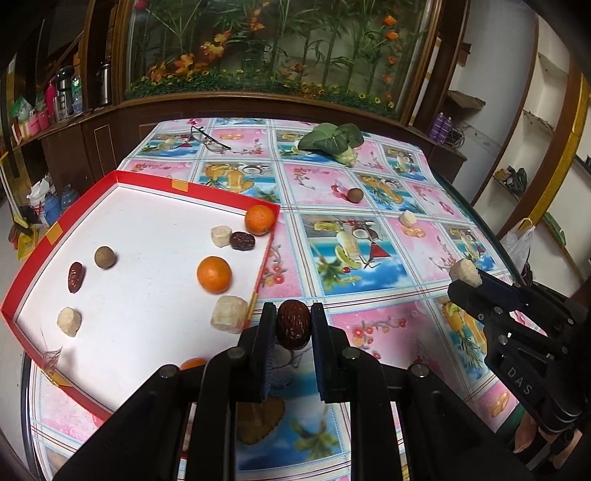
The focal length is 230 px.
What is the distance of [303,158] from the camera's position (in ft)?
1.373

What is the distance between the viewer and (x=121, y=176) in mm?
240

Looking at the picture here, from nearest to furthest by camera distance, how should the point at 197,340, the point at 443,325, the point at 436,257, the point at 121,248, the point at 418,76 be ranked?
1. the point at 197,340
2. the point at 121,248
3. the point at 443,325
4. the point at 436,257
5. the point at 418,76

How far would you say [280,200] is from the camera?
305mm

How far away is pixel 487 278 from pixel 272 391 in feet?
0.626

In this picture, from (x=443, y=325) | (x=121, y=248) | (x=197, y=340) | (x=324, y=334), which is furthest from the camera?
(x=443, y=325)

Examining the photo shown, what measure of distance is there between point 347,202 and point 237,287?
21.9cm

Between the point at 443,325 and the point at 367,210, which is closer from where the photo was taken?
the point at 443,325

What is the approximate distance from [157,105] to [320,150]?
1.025 meters

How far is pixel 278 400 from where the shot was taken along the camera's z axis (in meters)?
0.141

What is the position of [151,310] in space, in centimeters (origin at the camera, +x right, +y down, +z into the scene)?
(-11.7, 5.0, 15.8)

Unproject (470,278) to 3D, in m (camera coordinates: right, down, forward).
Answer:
(0.136, 0.022, 0.135)

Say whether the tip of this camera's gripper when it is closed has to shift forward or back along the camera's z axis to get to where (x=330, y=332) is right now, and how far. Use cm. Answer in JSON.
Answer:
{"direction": "back", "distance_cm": 4.2}

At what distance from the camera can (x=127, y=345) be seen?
0.432 ft

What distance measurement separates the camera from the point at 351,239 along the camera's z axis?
27.8cm

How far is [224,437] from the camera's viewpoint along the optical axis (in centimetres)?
3.8

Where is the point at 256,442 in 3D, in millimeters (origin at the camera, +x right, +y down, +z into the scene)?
(-25, 133, 115)

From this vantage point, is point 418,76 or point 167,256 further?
point 418,76

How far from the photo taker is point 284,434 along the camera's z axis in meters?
0.122

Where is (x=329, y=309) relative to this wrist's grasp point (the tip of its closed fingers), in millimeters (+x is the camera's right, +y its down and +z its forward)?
(34, 19, 74)

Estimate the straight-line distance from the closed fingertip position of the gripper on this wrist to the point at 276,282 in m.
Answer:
0.087

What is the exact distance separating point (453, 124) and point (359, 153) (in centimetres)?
137.2

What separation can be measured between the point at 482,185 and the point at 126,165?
1566 mm

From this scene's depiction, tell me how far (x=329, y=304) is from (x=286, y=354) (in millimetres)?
65

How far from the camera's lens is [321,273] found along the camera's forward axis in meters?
0.232

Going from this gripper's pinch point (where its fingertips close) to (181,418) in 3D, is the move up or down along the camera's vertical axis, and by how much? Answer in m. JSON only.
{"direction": "down", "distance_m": 0.018}

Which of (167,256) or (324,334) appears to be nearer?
(324,334)
